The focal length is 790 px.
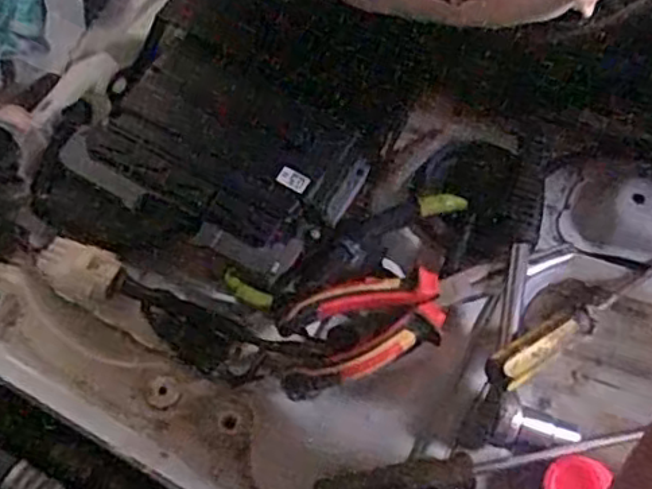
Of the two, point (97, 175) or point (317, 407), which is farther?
point (97, 175)

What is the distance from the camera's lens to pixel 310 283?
53.4 cm

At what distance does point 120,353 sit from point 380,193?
21.1 centimetres

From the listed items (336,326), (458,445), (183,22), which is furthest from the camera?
(183,22)

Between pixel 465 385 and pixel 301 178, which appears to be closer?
pixel 465 385

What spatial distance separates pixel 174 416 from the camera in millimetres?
477

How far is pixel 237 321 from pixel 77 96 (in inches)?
8.04

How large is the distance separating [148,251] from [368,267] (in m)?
0.152

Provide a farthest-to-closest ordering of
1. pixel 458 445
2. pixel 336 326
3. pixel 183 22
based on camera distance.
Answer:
pixel 183 22 > pixel 336 326 > pixel 458 445

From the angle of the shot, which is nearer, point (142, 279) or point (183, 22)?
point (142, 279)

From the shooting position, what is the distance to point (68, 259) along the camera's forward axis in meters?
0.502

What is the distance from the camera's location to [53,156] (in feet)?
1.842

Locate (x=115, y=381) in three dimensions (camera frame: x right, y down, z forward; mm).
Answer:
(-128, 83, 482)

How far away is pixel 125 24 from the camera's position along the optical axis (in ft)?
2.087

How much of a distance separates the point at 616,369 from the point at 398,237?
16.5 cm

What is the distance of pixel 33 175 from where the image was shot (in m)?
0.558

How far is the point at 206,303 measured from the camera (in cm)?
53.1

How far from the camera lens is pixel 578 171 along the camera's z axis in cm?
57.2

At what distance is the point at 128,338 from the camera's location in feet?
1.631

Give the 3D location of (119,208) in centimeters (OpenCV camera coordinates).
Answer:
(-14.4, -2.5, 55.8)

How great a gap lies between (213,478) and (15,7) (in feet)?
1.261

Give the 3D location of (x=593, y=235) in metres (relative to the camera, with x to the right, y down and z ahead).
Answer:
(0.192, -0.007, 0.567)

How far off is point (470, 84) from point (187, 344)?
0.914 feet
